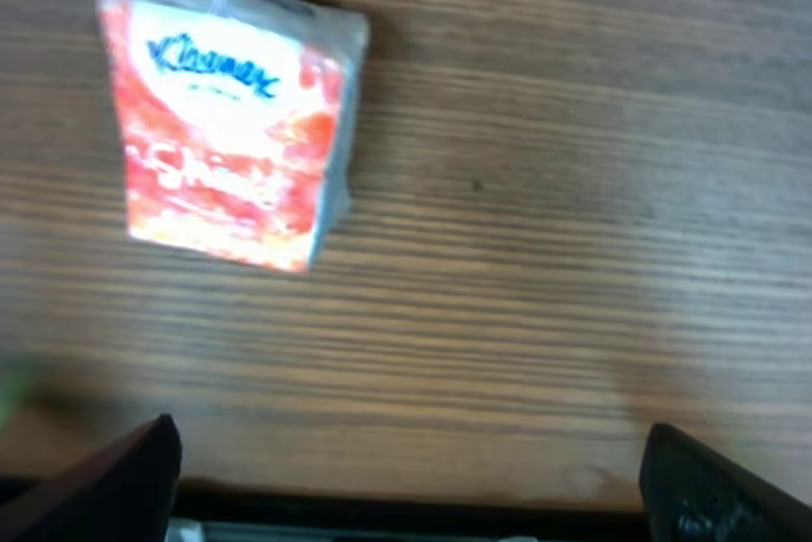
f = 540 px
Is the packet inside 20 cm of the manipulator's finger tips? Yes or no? Yes.
